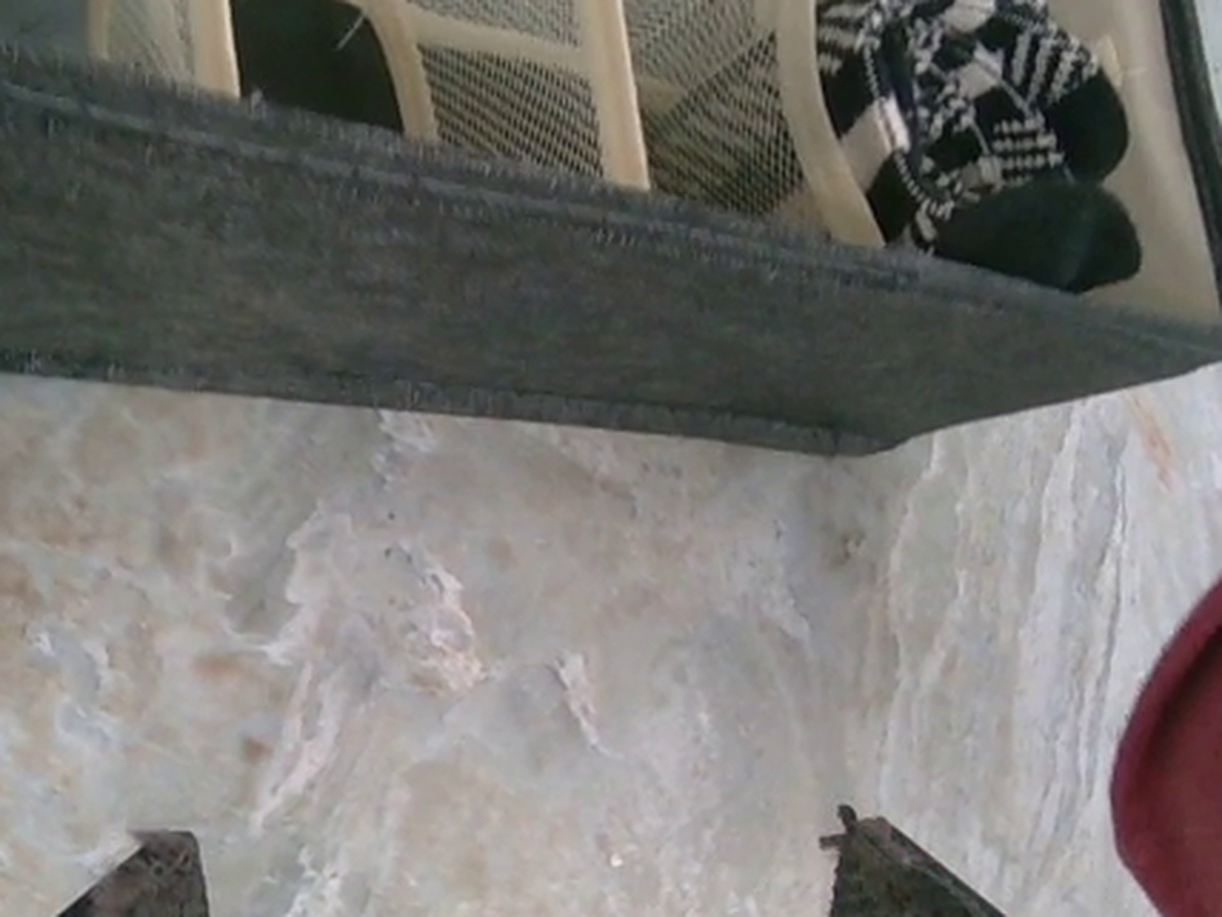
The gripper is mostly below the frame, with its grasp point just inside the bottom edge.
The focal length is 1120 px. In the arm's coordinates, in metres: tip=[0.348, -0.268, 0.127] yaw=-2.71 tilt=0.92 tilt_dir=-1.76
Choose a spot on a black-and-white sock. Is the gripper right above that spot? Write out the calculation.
Black-and-white sock: at (972, 69)
Spot straight below the gripper: (87, 824)
Error right in the picture: about 0.138 m
Error up in the picture: about 0.149 m
Picture right, in the arm's axes = (cos(yaw), sin(yaw)) = (cos(-2.71), sin(-2.71)) = (-0.908, -0.418)
Picture up, in the arm's axes = (-sin(yaw), cos(yaw)) = (0.418, -0.908)
Move = error right * picture right + error up * picture up = 0.138 * (-0.908, -0.418) + 0.149 * (0.418, -0.908) = (-0.063, -0.193) m
Target = tip + move = (0.348, -0.268) + (-0.063, -0.193) = (0.285, -0.461) m
Length of the move = sqrt((-0.063)^2 + (-0.193)^2) = 0.203 m
Lined up (within 0.02 m)? 0.203 >= 0.02, so no
